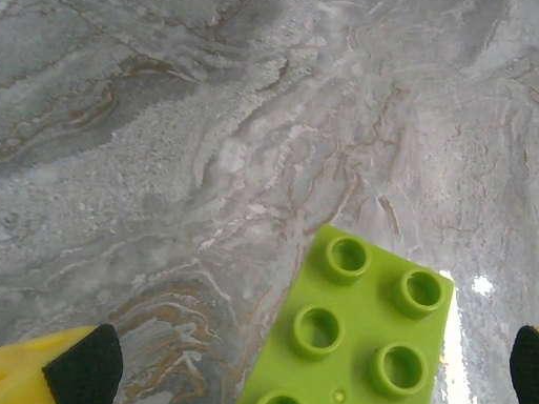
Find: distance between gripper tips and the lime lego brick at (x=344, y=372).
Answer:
Something like 0.8 in.
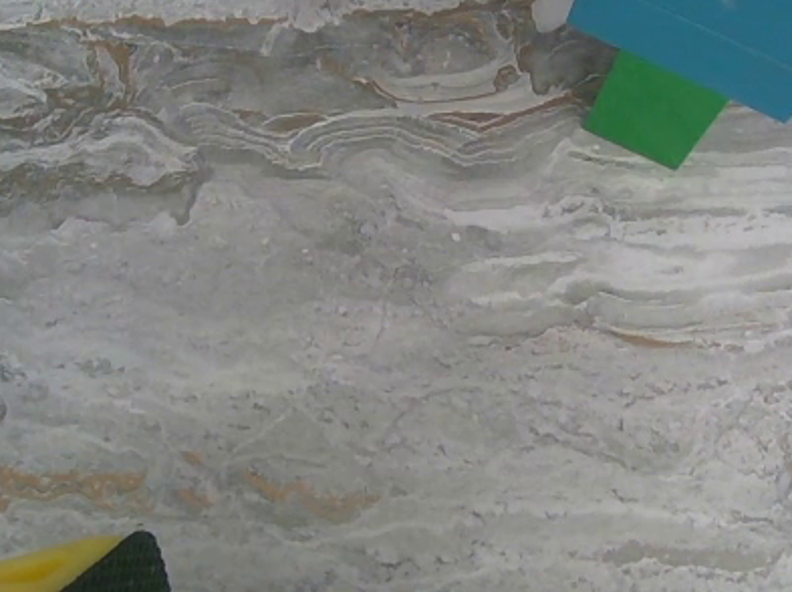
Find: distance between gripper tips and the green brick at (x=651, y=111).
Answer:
Something like 6.3 in.
